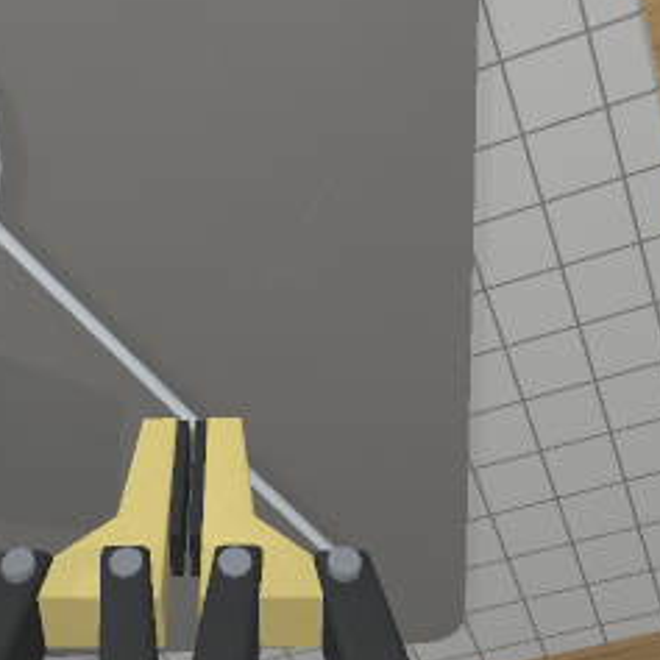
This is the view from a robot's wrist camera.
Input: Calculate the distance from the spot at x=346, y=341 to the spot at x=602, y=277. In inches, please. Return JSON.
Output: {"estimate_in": 2.9}
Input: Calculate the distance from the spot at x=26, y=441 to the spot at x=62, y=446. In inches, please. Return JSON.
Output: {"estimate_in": 0.5}
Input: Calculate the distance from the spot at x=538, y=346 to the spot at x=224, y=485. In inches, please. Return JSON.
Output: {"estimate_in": 6.2}
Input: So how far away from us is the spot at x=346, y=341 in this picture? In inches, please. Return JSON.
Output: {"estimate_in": 10.7}
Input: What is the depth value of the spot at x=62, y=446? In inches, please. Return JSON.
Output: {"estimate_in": 11.5}
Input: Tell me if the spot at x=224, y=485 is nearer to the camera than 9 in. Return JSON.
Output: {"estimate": true}
